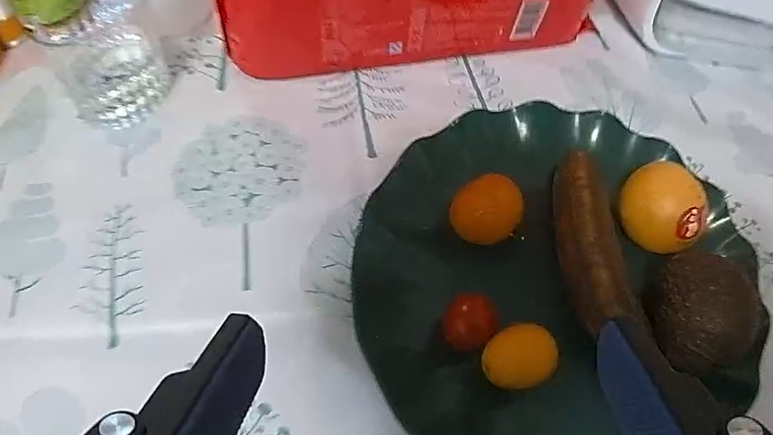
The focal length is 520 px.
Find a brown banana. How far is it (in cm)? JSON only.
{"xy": [587, 245], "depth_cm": 25.0}
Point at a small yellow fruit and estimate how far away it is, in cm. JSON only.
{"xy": [519, 356], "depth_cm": 22.5}
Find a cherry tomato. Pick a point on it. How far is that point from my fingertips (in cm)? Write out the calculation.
Where the fingertips would meet: at (424, 322), depth: about 13.1 cm
Cherry tomato: at (468, 320), depth: about 23.9 cm
Ahead = object depth - fingertip depth = 23.9 - 13.1 = 10.8 cm
Right of the fingertips: about 2.1 cm
Down from the fingertips: about 2.8 cm
Total distance = sqrt(ahead^2 + right^2 + down^2) = sqrt(10.8^2 + 2.1^2 + 2.8^2) = 11.4 cm
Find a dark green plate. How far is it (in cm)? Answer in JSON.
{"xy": [428, 400], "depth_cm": 22.4}
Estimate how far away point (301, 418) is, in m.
0.229
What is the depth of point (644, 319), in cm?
23.7
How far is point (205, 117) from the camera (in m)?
0.330
